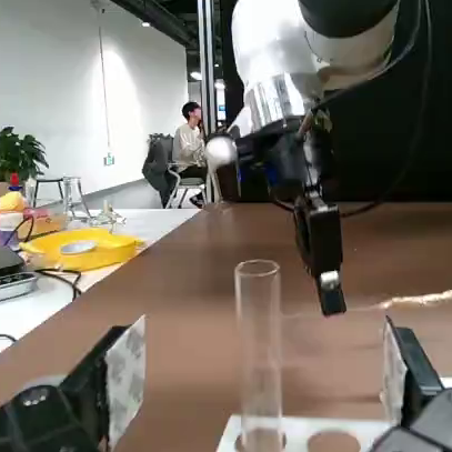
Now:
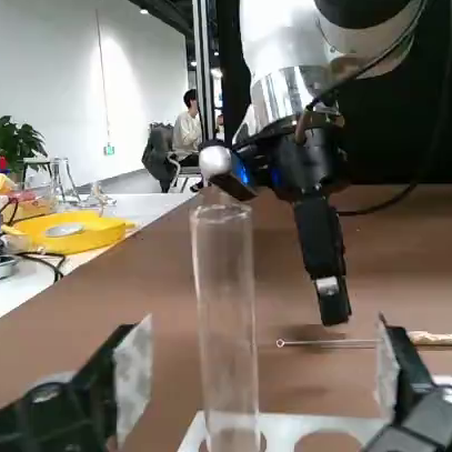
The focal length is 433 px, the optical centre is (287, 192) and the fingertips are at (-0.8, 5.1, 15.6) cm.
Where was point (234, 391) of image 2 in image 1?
[267, 395]
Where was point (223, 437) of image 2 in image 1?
[256, 434]
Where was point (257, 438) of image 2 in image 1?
[279, 437]
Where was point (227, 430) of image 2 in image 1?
[258, 429]
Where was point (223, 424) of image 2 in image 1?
[256, 423]
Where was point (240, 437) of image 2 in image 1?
[267, 435]
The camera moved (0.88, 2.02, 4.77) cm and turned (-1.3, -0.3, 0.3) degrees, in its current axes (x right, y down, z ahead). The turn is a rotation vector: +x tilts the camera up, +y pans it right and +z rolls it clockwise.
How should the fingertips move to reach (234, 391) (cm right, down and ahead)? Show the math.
Same point in image 1: (267, 395)
Lens distortion: small
With the camera's turn undone = (267, 395) rotated by (1.3, 0.3, -0.3) degrees = (270, 383)
Parallax in x = 270 - 234 = 36 px
Pixels from centre = 270 - 287 = -17 px
Depth = (focal length × move right - pixels from centre × move ahead) / parallax = (433 × 0.88 - (-17) × 4.77) / 36 = (381.04 - (-81.09)) / 36 = 462.13 / 36 = 12.8 cm
Right of the camera = (x - centre x) × depth / focal length = (234 - 287) × 12.8 / 433 = -1.6 cm
Down from the camera = (y - centre y) × depth / focal length = (391 - 192) × 12.8 / 433 = 5.9 cm
From the fingertips = (right, down, depth) - fingertips = (-1.6, 5.9, 12.8) - (-0.8, 5.1, 15.6) = (-0.8, 0.8, -2.8) cm
Is that point where the fingertips would close? maybe
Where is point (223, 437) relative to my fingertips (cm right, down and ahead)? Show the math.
Same point in image 1: (256, 434)
Lens distortion: small
With the camera's turn undone = (256, 434) rotated by (1.3, 0.3, -0.3) degrees = (260, 421)
Parallax in x = 260 - 223 = 37 px
Pixels from centre = 260 - 287 = -27 px
Depth = (focal length × move right - pixels from centre × move ahead) / parallax = (433 × 0.88 - (-27) × 4.77) / 37 = (381.04 - (-128.79)) / 37 = 509.83 / 37 = 13.8 cm
Right of the camera = (x - centre x) × depth / focal length = (223 - 287) × 13.8 / 433 = -2.0 cm
Down from the camera = (y - centre y) × depth / focal length = (437 - 192) × 13.8 / 433 = 7.8 cm
From the fingertips = (right, down, depth) - fingertips = (-2.0, 7.8, 13.8) - (-0.8, 5.1, 15.6) = (-1.2, 2.7, -1.8) cm
Is that point where the fingertips would close? no
